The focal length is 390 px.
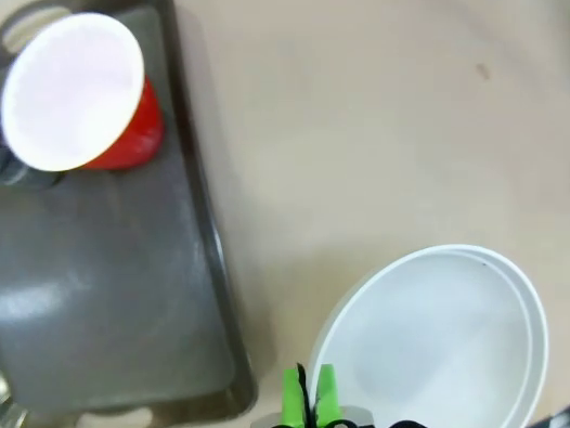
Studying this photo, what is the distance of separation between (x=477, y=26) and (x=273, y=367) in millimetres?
354

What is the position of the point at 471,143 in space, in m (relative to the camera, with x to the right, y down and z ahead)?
(0.158, -0.062, 0.306)

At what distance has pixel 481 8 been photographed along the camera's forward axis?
1.009 ft

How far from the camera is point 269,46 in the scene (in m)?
0.303

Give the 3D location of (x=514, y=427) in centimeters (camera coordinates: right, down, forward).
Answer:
(10.3, 9.4, 13.6)

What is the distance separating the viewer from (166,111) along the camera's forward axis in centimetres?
29.7

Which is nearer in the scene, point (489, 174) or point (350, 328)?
point (350, 328)

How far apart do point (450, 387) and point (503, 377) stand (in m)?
0.026

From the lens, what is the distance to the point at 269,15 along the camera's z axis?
304 millimetres

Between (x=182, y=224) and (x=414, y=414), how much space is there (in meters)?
0.220

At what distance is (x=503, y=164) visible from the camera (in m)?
0.305

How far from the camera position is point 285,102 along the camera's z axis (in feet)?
0.998

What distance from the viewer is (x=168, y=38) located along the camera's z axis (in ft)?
0.924

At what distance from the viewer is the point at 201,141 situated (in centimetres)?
29.8

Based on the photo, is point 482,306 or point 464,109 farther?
point 464,109

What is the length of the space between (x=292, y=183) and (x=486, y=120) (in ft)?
0.588

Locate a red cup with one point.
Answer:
[73,91]
